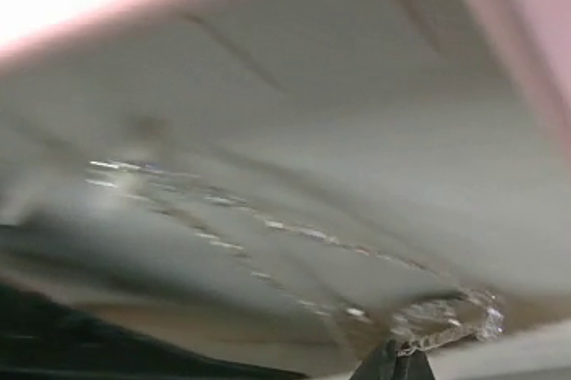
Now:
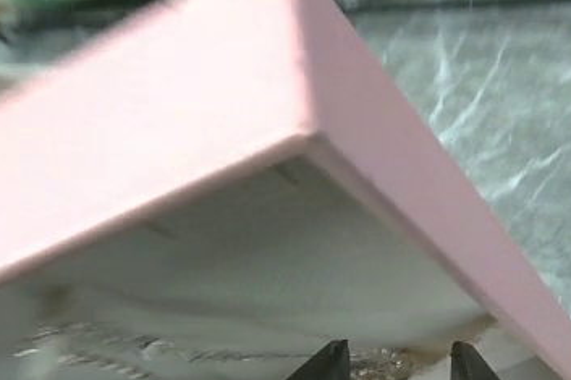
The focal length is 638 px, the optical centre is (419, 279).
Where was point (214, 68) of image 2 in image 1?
out of view
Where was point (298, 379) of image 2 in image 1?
on the gripper
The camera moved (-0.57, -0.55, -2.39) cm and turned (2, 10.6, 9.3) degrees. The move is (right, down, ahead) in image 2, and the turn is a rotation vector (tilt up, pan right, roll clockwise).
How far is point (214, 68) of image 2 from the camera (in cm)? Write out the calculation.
In image 1: out of view, so can't triangulate
Depth ≈ 7.5 cm
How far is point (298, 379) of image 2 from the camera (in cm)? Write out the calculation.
In image 1: it moves with the camera, so can't triangulate
Depth ≈ 11.4 cm
